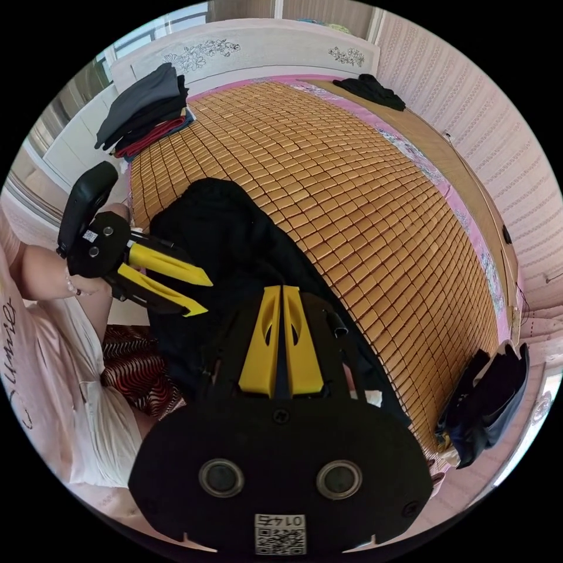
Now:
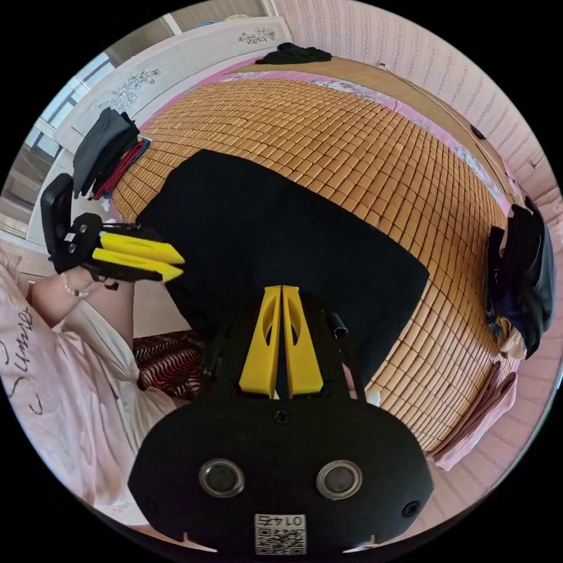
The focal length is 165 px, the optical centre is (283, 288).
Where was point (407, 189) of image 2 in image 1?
[422, 302]
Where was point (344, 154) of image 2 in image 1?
[381, 241]
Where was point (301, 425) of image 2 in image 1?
on the gripper
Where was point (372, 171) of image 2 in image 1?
[399, 272]
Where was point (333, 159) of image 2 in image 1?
[368, 243]
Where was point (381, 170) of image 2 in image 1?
[407, 272]
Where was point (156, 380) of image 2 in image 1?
[119, 384]
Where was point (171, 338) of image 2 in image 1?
[142, 336]
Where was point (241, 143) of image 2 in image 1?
[283, 177]
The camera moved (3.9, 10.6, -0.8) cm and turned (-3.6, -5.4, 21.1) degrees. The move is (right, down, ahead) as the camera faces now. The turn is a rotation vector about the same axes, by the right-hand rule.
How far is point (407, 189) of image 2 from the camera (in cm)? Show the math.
In image 1: (422, 302)
Lens distortion: too large to triangulate
Depth: about 24.6 cm
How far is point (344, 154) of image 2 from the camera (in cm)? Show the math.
In image 1: (381, 241)
Lens distortion: too large to triangulate
Depth: about 26.7 cm
